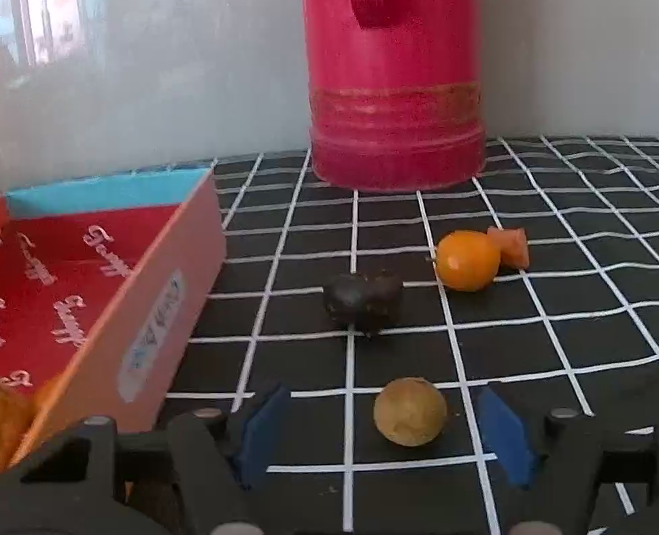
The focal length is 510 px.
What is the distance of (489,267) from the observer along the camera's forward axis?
0.239 m

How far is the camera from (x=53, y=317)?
0.262m

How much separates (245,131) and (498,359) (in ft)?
1.263

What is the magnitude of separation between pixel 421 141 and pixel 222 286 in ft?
0.583

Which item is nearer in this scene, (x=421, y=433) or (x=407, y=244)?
(x=421, y=433)

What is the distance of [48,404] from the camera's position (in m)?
0.123

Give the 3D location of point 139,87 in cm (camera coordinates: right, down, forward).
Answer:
(-20.5, -18.8, 48.9)

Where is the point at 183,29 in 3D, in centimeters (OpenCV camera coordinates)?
(-15.3, -23.8, 45.9)

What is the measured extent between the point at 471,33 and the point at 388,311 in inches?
9.41

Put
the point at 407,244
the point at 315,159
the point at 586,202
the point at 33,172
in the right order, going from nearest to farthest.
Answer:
the point at 407,244 < the point at 586,202 < the point at 315,159 < the point at 33,172

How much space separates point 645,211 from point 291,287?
253mm

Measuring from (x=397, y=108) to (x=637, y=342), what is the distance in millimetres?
228

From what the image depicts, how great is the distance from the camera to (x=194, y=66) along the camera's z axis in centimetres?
47.8

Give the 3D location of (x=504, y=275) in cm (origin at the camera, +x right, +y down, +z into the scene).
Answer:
(9.3, 0.4, 26.0)

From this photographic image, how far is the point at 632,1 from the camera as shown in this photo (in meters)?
0.407

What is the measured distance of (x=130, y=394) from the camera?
17.2cm

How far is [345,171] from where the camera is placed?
0.384 m

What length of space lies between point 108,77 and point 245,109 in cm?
16.0

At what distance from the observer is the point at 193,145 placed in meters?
0.516

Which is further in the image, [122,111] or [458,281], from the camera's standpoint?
[122,111]

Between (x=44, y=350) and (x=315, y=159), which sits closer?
(x=44, y=350)

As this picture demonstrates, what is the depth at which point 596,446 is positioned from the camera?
0.250 feet

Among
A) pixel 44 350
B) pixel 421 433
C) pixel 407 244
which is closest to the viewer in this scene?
pixel 421 433
